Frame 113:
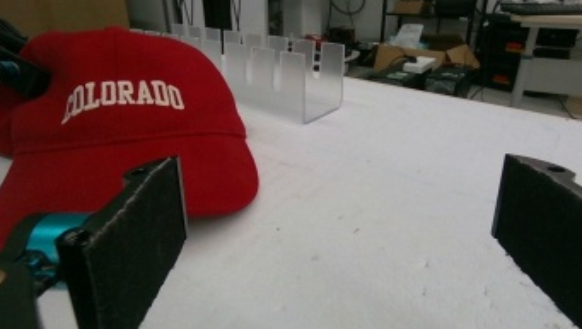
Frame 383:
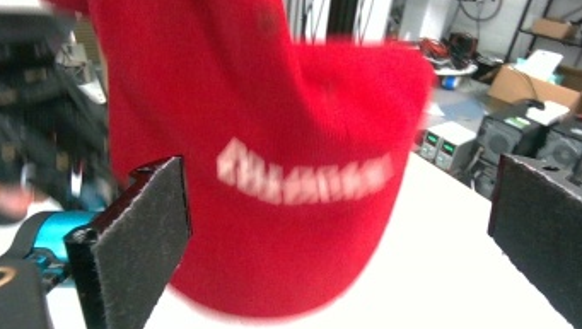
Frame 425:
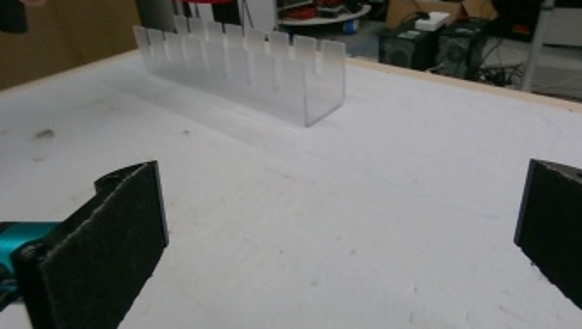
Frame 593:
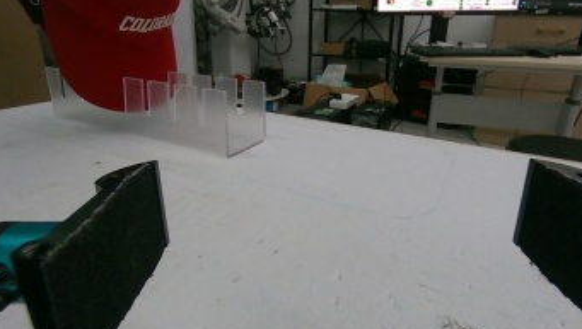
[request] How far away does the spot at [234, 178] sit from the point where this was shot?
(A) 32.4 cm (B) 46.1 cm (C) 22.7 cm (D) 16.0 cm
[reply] (A) 32.4 cm
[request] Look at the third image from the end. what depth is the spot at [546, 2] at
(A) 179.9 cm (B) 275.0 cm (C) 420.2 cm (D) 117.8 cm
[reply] (B) 275.0 cm
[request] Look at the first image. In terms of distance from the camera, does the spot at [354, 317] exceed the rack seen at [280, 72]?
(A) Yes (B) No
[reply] (B) No
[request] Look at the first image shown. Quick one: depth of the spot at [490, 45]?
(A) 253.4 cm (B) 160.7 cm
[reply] (A) 253.4 cm
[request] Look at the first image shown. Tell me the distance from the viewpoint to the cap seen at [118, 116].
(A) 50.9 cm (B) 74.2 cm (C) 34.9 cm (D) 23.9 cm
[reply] (D) 23.9 cm
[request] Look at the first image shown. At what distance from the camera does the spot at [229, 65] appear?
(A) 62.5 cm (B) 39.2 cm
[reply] (B) 39.2 cm
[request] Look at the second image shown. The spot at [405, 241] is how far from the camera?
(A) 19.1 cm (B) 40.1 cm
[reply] (B) 40.1 cm
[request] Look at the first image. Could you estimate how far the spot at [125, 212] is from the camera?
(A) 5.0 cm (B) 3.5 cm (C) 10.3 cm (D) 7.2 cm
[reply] (D) 7.2 cm
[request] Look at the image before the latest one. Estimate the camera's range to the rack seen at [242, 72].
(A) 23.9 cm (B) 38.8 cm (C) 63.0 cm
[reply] (B) 38.8 cm
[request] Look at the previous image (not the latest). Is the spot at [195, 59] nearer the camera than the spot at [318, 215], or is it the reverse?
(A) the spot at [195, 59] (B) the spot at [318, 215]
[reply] (B) the spot at [318, 215]
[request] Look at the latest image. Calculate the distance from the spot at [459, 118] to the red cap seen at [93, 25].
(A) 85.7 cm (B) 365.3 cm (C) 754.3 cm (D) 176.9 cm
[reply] (D) 176.9 cm
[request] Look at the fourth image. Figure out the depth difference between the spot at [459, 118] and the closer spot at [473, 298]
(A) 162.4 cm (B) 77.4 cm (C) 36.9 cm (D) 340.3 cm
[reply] (A) 162.4 cm
